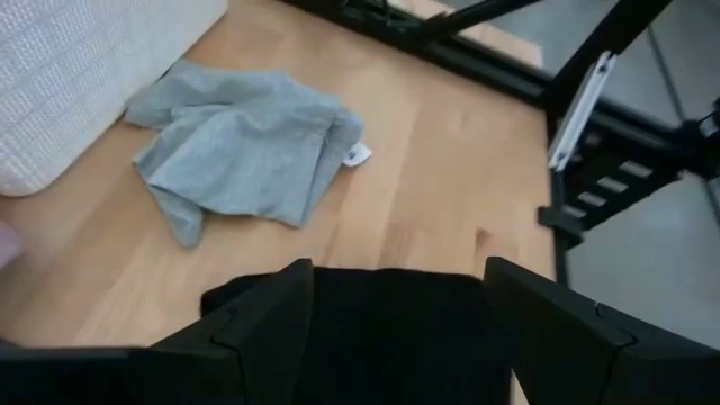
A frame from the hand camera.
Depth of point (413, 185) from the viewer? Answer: 39.3 cm
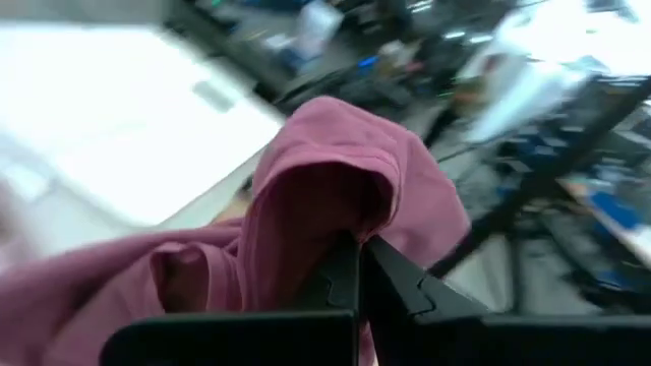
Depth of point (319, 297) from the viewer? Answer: 6.4 cm
